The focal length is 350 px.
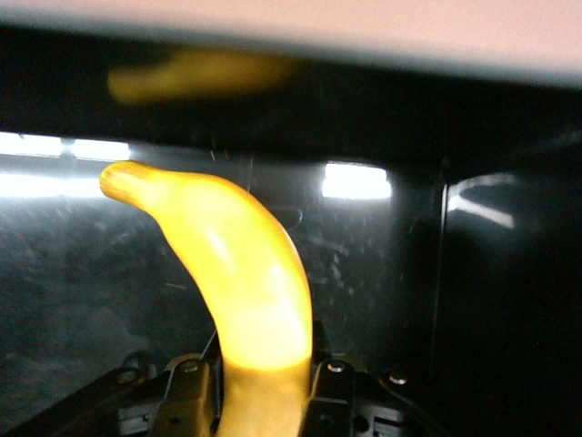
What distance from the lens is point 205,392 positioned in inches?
4.02

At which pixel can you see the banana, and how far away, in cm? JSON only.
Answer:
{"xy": [238, 273], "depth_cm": 11.8}

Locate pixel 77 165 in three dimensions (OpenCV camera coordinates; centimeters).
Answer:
(-10.0, -2.6, 16.1)

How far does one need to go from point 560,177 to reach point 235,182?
130 millimetres

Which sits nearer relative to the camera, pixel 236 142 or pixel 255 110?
pixel 255 110

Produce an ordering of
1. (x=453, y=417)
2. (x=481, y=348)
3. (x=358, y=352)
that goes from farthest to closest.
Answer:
(x=358, y=352) → (x=481, y=348) → (x=453, y=417)

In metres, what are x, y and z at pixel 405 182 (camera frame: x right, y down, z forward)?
(0.056, -0.020, 0.176)

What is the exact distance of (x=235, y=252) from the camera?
0.12m

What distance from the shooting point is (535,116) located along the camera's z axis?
11.0 centimetres

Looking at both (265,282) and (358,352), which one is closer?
(265,282)

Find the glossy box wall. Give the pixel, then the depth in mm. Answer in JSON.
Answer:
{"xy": [508, 300], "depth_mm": 142}

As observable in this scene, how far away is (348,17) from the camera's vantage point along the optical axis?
14.5 centimetres

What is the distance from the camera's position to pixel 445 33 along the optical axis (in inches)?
5.92

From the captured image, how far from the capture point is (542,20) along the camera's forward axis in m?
0.16

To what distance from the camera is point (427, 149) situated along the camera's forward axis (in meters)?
0.15

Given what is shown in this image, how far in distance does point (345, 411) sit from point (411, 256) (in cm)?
10.4

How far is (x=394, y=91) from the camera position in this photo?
98mm

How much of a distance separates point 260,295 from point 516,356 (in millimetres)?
104

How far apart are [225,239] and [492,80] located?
0.294 ft
